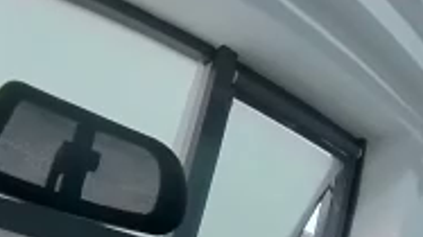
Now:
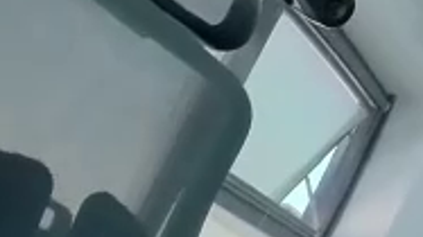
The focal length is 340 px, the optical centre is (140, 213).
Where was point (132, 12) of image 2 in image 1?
[63, 234]
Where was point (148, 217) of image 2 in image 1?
out of view
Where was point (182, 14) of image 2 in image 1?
[113, 215]
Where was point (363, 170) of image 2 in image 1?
[351, 221]
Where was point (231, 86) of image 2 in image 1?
out of view
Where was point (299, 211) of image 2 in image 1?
out of view
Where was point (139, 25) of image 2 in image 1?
out of view
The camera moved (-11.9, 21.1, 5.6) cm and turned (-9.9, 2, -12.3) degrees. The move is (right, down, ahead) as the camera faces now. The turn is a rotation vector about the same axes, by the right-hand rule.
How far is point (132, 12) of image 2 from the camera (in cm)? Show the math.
Match in image 1: (63, 234)
Lens distortion: too large to triangulate
Depth by eye ≈ 44.5 cm
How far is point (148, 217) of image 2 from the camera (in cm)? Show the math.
Match in image 1: out of view, so can't triangulate
Depth by eye ≈ 47.2 cm
